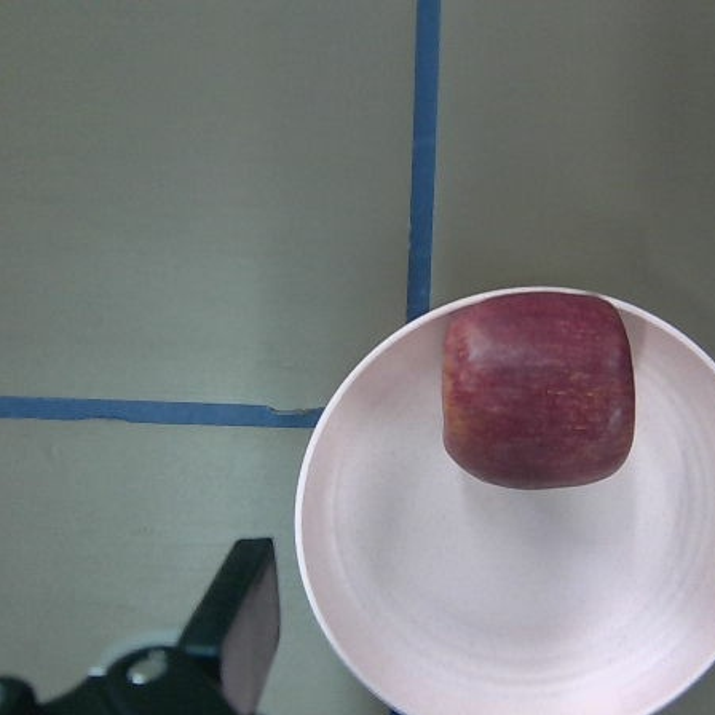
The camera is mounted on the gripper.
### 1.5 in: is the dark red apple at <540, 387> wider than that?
yes

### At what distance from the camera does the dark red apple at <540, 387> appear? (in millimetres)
About 244 mm.

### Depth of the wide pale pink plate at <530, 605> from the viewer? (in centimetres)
The depth is 33.5 cm.

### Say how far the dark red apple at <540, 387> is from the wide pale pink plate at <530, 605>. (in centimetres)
Straight line: 13.5 cm.

